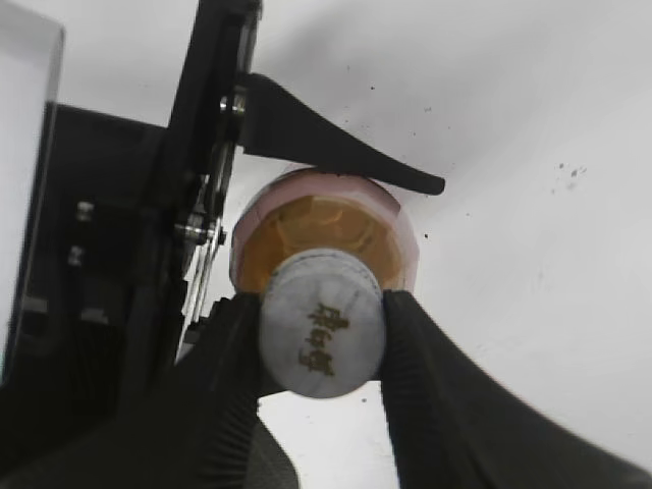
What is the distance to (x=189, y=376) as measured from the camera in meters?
0.082

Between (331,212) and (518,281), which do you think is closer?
(331,212)

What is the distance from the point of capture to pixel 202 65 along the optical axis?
131mm

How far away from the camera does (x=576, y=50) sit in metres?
0.295

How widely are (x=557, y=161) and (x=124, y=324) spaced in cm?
26.6

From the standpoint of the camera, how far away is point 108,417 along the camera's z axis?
14.5cm

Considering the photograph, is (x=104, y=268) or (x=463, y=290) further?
(x=463, y=290)

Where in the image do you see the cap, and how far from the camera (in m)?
[323, 336], 0.097 m

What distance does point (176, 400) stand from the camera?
7.5 centimetres

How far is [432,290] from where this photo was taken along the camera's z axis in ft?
1.056

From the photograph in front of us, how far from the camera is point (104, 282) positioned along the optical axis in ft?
0.404

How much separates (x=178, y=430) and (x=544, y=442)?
47mm

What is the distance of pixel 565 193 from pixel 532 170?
0.99 inches

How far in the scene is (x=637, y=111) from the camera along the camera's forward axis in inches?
11.77

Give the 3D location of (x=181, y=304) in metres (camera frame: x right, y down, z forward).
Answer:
(-0.045, 0.024, 0.153)

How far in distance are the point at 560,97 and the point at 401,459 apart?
0.266m

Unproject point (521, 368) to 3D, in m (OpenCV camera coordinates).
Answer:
(0.125, 0.093, 0.327)

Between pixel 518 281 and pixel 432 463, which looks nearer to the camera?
pixel 432 463
